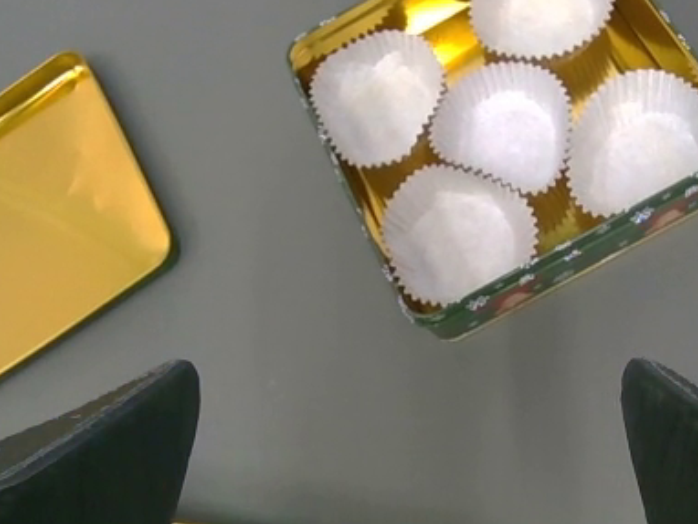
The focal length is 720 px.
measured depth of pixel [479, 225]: 33.0 cm.
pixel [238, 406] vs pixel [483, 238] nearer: Pixel [483, 238].
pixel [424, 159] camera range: 35.7 cm.
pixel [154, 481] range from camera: 12.8 cm.
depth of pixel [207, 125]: 43.8 cm.
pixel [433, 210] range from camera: 34.3 cm.
